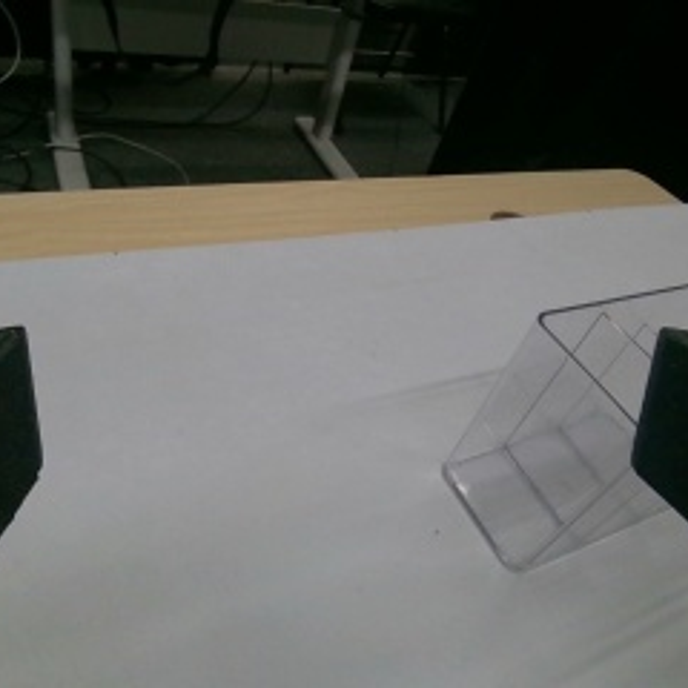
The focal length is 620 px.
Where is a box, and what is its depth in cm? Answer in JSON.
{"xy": [580, 431], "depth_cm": 22.6}
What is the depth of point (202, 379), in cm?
31.6
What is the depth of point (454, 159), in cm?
151.4
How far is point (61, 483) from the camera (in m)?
0.261
